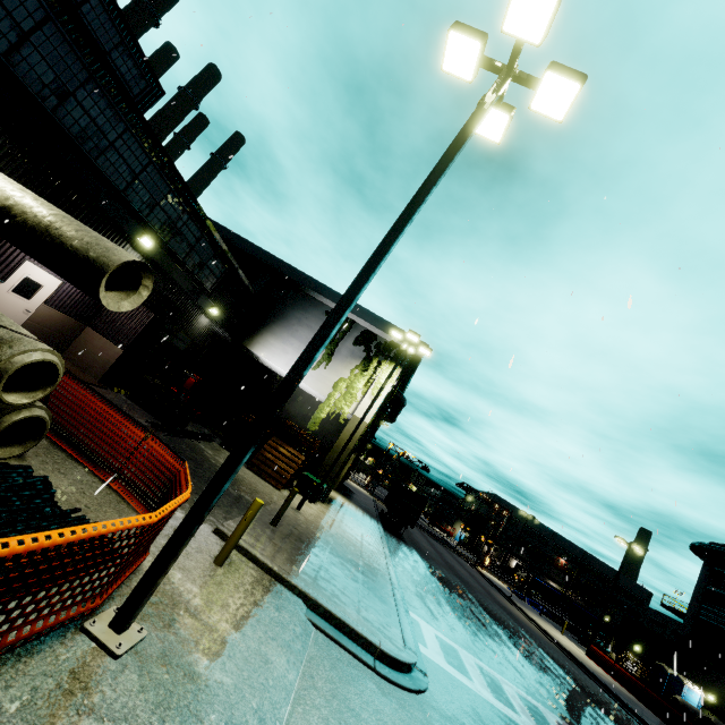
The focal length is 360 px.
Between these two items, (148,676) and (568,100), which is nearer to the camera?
(148,676)

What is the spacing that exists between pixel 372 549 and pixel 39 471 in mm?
13457

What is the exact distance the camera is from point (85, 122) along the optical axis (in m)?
9.52

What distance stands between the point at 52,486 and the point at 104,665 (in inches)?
122

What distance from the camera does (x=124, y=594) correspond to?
15.4 ft

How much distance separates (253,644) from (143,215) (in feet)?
42.7

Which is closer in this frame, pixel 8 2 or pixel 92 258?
pixel 92 258

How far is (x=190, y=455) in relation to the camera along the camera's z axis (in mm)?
12891

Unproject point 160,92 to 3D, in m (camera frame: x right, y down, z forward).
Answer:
(-7.59, -10.14, 13.60)

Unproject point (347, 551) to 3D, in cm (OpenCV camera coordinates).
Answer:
(-56, 691, 1329)

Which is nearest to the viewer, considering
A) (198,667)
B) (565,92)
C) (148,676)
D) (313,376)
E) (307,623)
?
(148,676)

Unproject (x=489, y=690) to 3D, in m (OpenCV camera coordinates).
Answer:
(3.47, 8.94, 9.88)

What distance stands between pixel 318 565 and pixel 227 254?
13.8m

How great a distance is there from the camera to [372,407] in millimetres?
18922

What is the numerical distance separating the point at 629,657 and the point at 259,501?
49403mm

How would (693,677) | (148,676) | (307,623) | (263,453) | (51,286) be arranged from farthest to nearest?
(693,677), (263,453), (51,286), (307,623), (148,676)

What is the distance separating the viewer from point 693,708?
24.7 metres

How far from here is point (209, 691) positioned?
4098mm

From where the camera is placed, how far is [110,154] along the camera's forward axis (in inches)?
412

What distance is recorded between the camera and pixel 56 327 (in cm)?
1384

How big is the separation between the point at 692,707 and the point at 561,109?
38.5 meters

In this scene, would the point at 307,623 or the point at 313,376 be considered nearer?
the point at 307,623

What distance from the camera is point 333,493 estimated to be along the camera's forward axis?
27.0 meters
